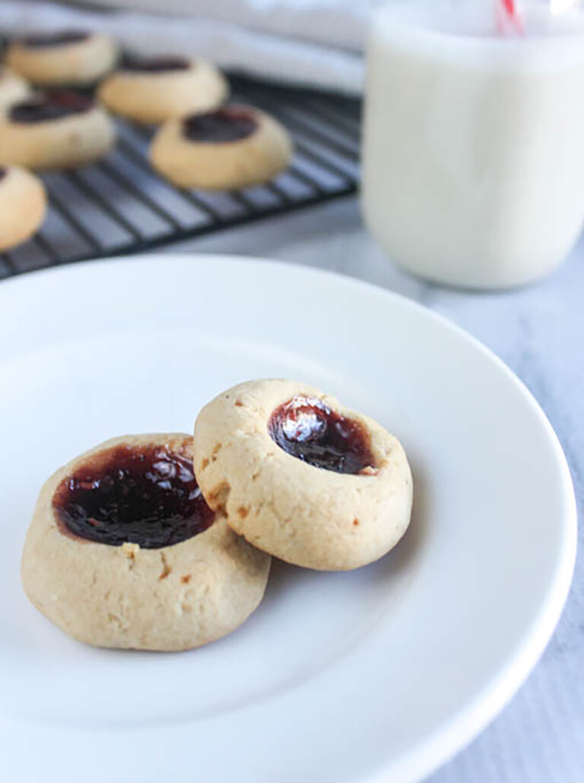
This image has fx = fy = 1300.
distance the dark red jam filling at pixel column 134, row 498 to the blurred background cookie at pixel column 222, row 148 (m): 0.180
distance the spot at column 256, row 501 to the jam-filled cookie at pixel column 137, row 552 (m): 0.024
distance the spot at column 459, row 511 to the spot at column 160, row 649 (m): 0.065
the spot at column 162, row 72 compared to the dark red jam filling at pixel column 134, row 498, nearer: dark red jam filling at pixel column 134, row 498
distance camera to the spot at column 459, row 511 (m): 0.258
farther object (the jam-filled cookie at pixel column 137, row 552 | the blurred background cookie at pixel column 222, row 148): blurred background cookie
